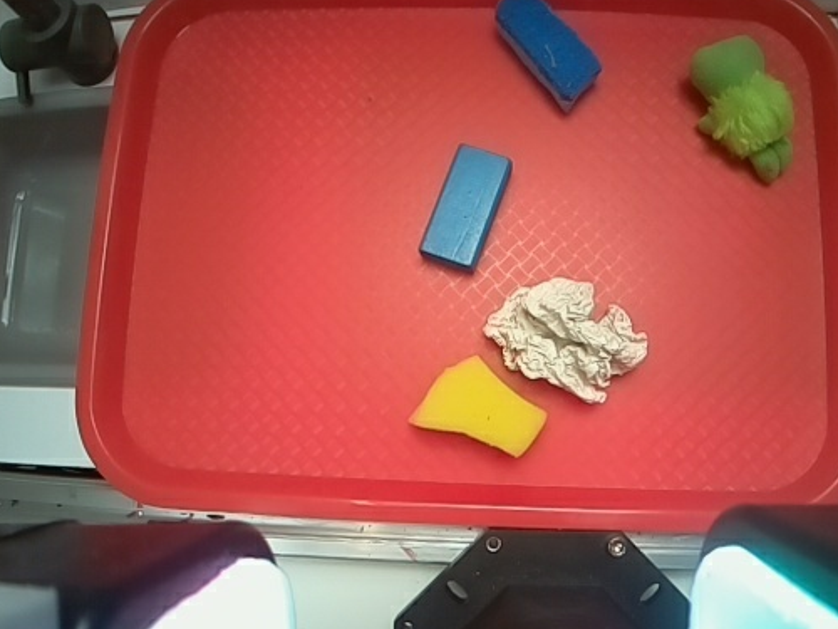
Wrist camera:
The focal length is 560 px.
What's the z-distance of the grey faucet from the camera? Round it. 31 cm.
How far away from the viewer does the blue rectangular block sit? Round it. 30 cm.
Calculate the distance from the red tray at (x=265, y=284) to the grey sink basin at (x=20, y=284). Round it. 18 cm.
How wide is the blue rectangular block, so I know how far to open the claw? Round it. 3 cm.
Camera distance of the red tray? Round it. 31 cm.
